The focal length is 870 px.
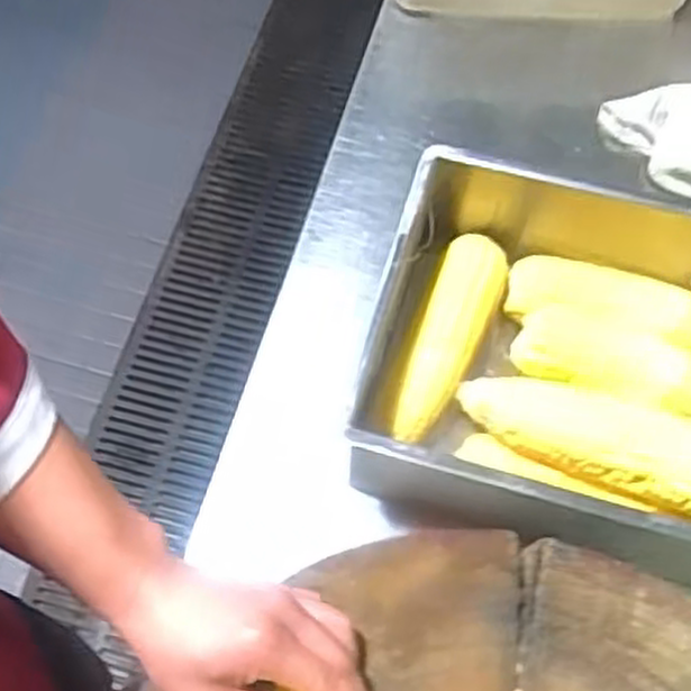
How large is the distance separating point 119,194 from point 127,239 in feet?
0.427

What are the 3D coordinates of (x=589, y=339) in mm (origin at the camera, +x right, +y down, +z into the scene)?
(178, -2, 658)

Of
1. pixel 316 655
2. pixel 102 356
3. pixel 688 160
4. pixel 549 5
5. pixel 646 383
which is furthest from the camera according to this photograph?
pixel 102 356

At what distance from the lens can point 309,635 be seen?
464 millimetres

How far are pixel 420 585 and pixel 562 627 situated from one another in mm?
89

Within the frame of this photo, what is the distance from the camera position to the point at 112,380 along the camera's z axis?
1596 millimetres

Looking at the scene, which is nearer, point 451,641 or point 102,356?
point 451,641

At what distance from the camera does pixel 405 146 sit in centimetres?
80.8

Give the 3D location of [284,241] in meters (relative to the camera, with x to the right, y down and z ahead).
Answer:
(-0.119, -0.194, 1.699)

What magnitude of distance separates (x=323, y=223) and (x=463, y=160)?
0.538 ft

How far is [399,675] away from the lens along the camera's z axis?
514 millimetres

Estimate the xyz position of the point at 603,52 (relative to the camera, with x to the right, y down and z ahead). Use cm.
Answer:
(24.2, -27.3, 88.0)

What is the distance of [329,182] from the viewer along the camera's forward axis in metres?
0.797

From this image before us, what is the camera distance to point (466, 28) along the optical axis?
893 mm

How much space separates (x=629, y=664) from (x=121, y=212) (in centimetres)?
145.8

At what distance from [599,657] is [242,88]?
1628 millimetres

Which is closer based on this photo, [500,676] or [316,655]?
[316,655]

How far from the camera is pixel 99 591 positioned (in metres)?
0.446

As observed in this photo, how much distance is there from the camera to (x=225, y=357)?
1596 mm

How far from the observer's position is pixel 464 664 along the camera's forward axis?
517 mm

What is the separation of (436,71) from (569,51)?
126 millimetres

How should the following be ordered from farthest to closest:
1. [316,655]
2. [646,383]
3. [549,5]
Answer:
[549,5]
[646,383]
[316,655]
